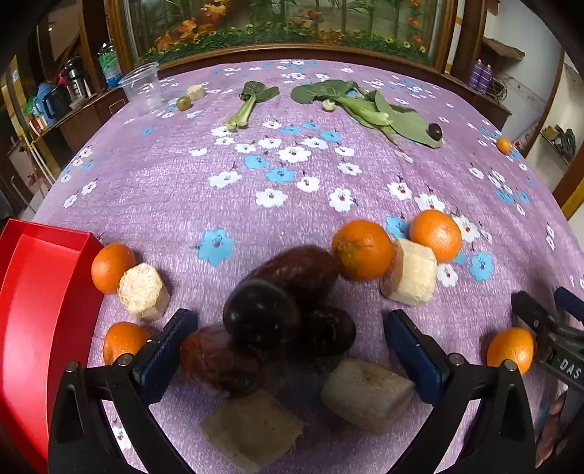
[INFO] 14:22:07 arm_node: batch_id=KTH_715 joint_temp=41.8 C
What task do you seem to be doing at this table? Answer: I seem to be picking up or sorting the vegetable-like items spread over the table.
Need to know the nearer one: the spot at 452,226 or the stalk at 248,106. Answer: The spot at 452,226
How much farther from the viewer is the spot at 184,103 than the spot at 350,288? [centimetres] Answer: 13.1 centimetres
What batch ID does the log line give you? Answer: The batch ID is KTH_715.
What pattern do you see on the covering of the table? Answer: It has a pattern of scattered white and blue flowers.
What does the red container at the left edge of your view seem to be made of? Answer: Smooth plastic, it seems.
